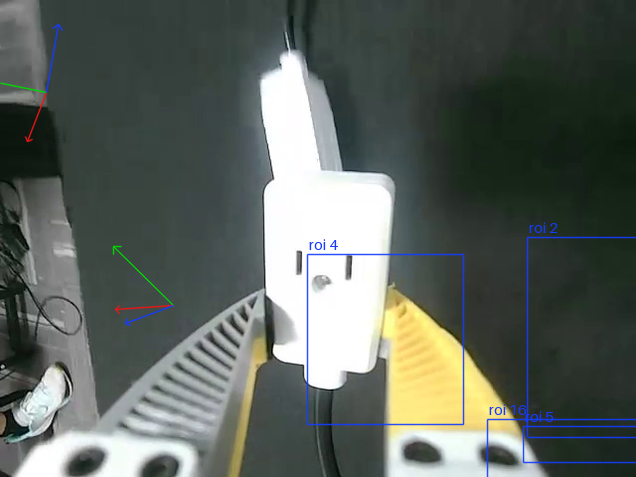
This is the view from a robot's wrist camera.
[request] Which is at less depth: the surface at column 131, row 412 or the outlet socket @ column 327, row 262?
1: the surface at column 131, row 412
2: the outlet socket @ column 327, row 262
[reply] 1: the surface at column 131, row 412
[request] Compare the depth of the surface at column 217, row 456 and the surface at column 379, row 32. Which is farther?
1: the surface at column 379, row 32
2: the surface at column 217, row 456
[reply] 1: the surface at column 379, row 32
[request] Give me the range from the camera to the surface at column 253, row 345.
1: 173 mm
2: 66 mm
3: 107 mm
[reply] 3: 107 mm
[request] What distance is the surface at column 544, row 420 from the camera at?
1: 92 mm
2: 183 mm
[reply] 2: 183 mm
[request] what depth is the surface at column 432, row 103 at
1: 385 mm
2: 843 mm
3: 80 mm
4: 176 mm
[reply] 4: 176 mm
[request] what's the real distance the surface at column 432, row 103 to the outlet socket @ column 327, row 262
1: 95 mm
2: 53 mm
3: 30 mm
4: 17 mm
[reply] 1: 95 mm
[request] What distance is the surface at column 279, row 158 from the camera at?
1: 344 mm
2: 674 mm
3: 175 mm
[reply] 3: 175 mm
